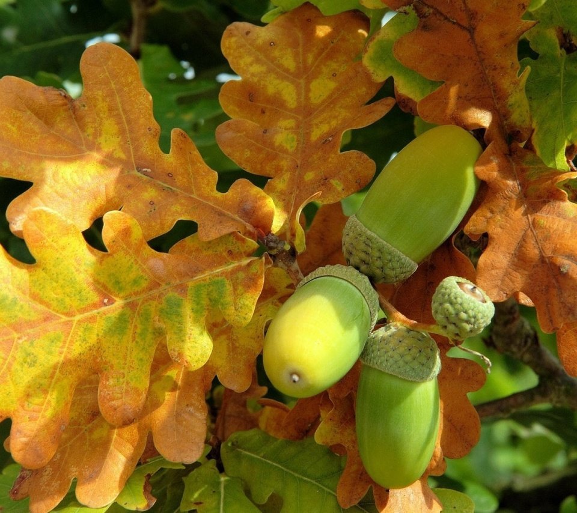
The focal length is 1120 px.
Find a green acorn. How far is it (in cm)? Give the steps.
Location: (397, 404)
Edges: (393, 487), (402, 325)
Size in pixels = √((402 - 393)² + (487 - 325)²) = 162 px
True size ≈ 3.1 cm
Distance from the camera = focal length · true size / size in pixels = 1120 · 3.1 / 162 = 21.4 cm
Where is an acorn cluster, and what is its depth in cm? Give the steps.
Location: (353, 306)
Edges: (368, 471), (434, 128)
Size in pixels = √((434 - 368)² + (471 - 128)²) = 349 px
True size ≈ 6.6 cm
Distance from the camera = focal length · true size / size in pixels = 1120 · 6.6 / 349 = 21.2 cm
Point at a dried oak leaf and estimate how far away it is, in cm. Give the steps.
Location: (299, 108)
Edges: (299, 7), (299, 250)
Size in pixels = 250 - 7 = 243 px
True size ≈ 5.1 cm
Distance from the camera = focal length · true size / size in pixels = 1120 · 5.1 / 243 = 23.5 cm
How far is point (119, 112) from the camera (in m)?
0.23
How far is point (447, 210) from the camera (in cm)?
21.3
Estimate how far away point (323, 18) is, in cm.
23.7
